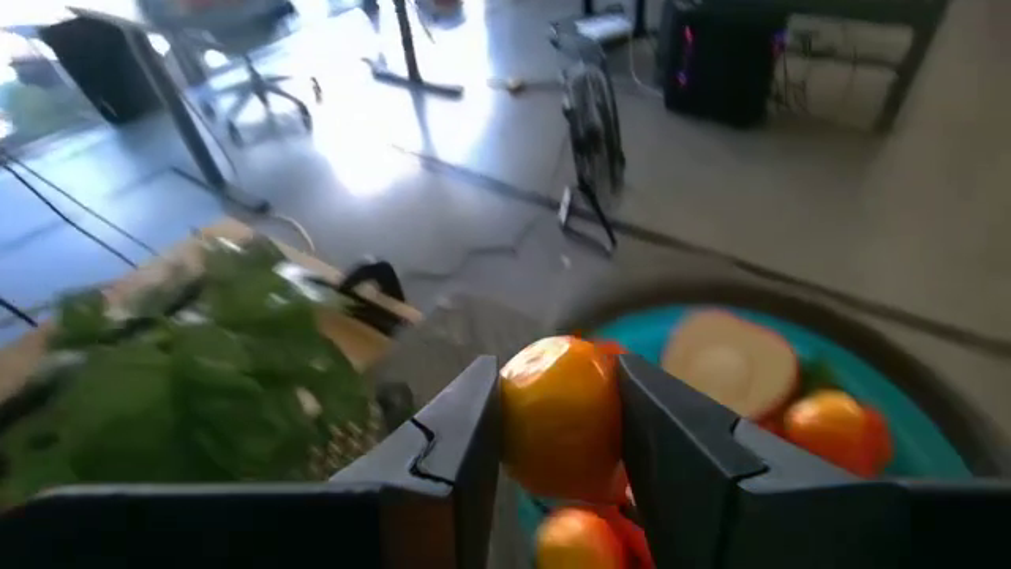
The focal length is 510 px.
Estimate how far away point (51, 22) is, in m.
2.564
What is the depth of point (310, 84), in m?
3.184
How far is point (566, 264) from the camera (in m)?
1.847
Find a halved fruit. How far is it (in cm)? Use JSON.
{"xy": [729, 356], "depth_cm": 22.7}
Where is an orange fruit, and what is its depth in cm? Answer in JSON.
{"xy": [559, 380], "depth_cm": 9.5}
